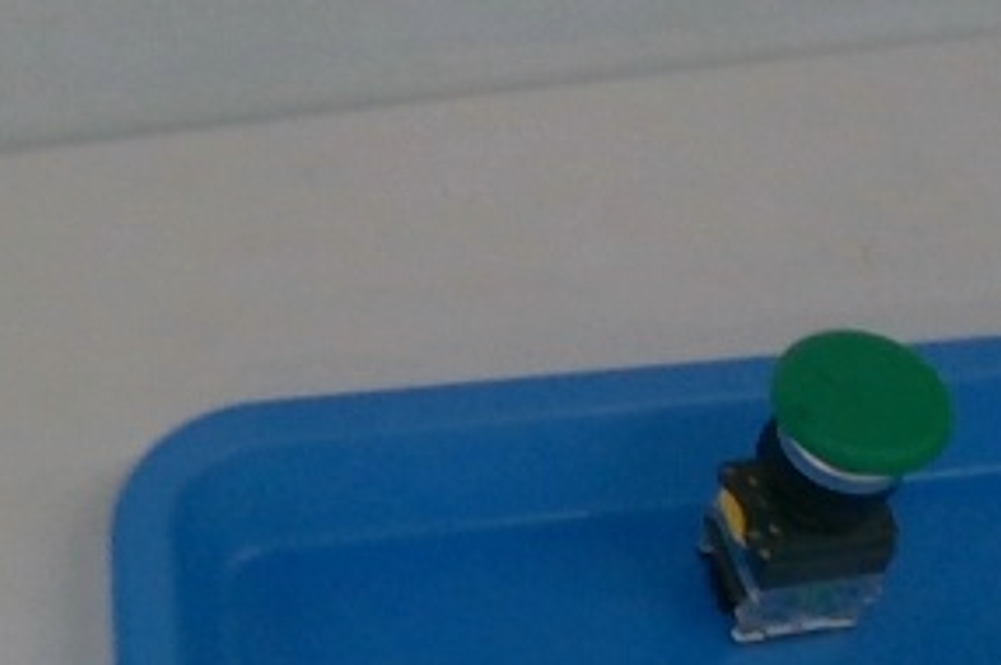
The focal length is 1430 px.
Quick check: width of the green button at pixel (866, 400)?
3.8 cm
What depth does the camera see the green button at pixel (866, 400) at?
29.2 cm
